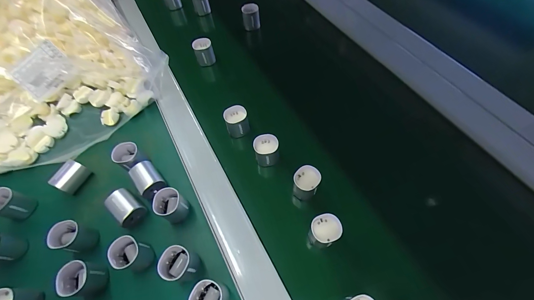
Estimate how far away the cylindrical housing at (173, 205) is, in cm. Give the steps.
Edge pixels: (154, 195), (188, 214)
Actual size ~ 4.4 cm
Size in pixels = sqrt((188 - 154)**2 + (214 - 195)**2) = 39 px
Focal length ~ 250 px
Distance from the camera = focal length * actual size / size in pixels = 250 * 4.4 / 39 = 28.2 cm
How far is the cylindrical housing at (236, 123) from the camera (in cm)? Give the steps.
Edge pixels: (232, 105), (242, 136)
Actual size ~ 4.4 cm
Size in pixels = sqrt((242 - 232)**2 + (136 - 105)**2) = 33 px
Distance from the camera = focal length * actual size / size in pixels = 250 * 4.4 / 33 = 33.3 cm
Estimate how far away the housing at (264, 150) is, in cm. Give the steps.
Edge pixels: (265, 133), (265, 167)
Actual size ~ 4.3 cm
Size in pixels = 167 - 133 = 34 px
Distance from the camera = focal length * actual size / size in pixels = 250 * 4.3 / 34 = 31.6 cm
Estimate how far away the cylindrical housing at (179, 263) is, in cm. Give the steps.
Edge pixels: (156, 266), (201, 266)
Actual size ~ 4.6 cm
Size in pixels = 201 - 156 = 45 px
Distance from the camera = focal length * actual size / size in pixels = 250 * 4.6 / 45 = 25.6 cm
